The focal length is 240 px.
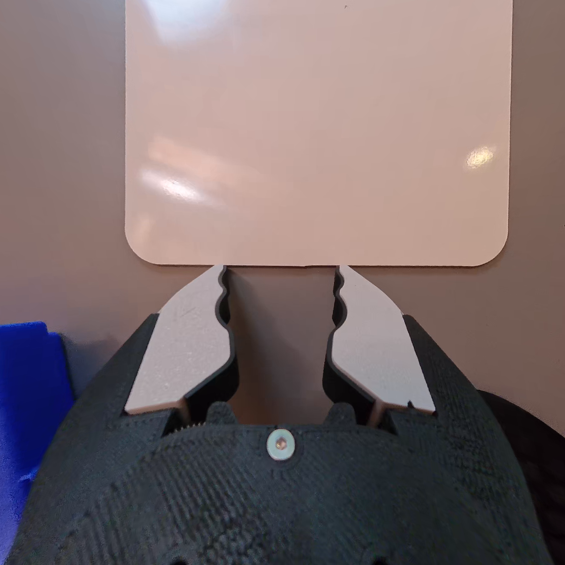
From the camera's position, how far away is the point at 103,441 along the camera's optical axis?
0.054 metres

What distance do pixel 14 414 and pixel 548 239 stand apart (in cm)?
29.1

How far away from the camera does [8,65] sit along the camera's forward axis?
0.142 metres

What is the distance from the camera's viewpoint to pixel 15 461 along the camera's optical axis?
3.78 inches

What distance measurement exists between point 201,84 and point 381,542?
20.2 centimetres

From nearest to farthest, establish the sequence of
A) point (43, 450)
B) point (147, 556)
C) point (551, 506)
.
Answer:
point (147, 556) → point (43, 450) → point (551, 506)

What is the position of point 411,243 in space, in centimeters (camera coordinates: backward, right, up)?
(-14.5, 7.9, 2.4)

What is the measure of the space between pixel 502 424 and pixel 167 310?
0.605 feet

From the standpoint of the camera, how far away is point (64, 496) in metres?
0.046

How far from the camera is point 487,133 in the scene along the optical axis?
144mm

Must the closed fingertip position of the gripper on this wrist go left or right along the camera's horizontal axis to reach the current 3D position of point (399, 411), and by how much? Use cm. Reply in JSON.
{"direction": "right", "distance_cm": 3.0}

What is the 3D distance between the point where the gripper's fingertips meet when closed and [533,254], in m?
0.155

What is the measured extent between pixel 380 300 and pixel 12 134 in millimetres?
229

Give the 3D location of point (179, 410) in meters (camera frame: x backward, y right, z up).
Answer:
(-0.061, -0.027, -0.033)

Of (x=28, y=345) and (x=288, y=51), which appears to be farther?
(x=288, y=51)

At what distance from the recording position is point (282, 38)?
0.142 m

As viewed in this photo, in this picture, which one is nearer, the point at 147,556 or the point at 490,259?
the point at 147,556

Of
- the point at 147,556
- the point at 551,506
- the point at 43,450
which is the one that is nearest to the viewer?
the point at 147,556

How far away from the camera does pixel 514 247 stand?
14.6cm

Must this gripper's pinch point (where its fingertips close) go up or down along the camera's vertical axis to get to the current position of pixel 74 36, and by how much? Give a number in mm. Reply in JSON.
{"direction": "up", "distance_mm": 138}

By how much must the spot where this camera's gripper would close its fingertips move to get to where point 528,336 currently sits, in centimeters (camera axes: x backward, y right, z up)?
(-0.2, 15.2, -4.2)

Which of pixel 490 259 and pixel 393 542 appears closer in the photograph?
pixel 393 542

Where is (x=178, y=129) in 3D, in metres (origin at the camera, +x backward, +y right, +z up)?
(-0.143, -0.063, 0.092)

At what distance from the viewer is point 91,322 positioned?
145 mm

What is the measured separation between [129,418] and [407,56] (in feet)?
0.723

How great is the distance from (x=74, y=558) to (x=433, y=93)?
226 millimetres

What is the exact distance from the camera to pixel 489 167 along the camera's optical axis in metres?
0.144
